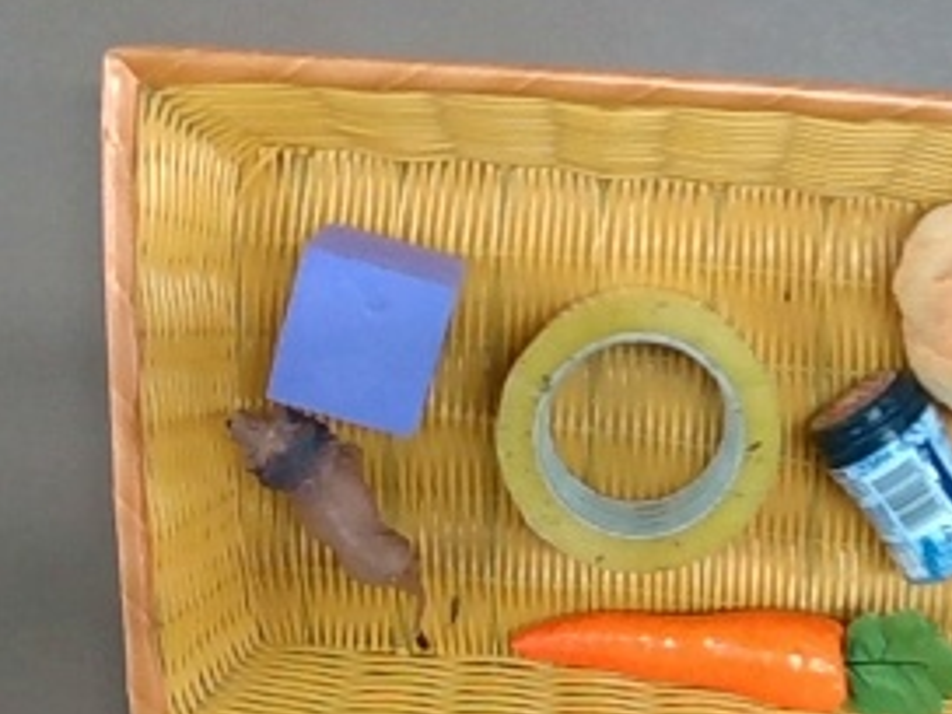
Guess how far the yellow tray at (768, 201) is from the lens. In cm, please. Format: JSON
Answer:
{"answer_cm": 55.6}
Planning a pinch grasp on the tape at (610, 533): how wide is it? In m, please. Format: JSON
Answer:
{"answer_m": 0.111}
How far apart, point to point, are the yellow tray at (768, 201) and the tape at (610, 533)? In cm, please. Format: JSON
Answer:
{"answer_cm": 15.1}
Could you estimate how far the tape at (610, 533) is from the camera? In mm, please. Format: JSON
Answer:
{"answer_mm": 549}
